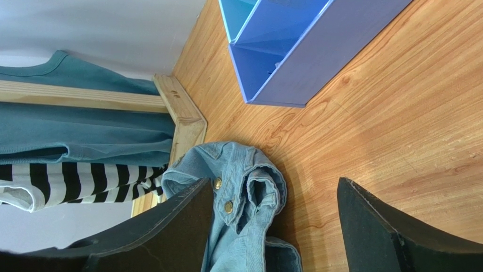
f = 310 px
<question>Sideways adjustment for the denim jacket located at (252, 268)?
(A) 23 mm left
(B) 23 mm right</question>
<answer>(A) 23 mm left</answer>
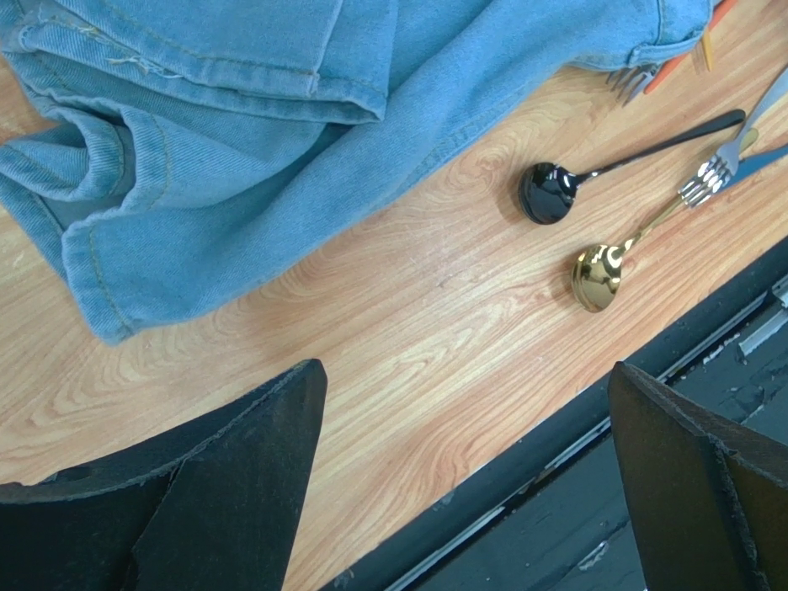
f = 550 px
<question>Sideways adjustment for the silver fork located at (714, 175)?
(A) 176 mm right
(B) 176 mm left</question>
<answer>(A) 176 mm right</answer>
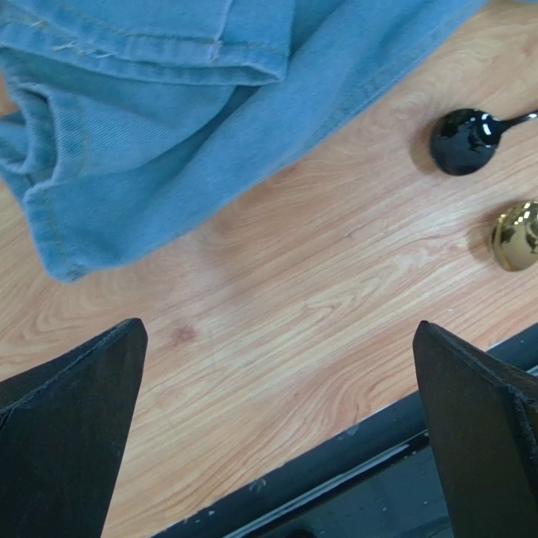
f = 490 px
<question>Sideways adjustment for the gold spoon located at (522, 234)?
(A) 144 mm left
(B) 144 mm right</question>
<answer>(B) 144 mm right</answer>
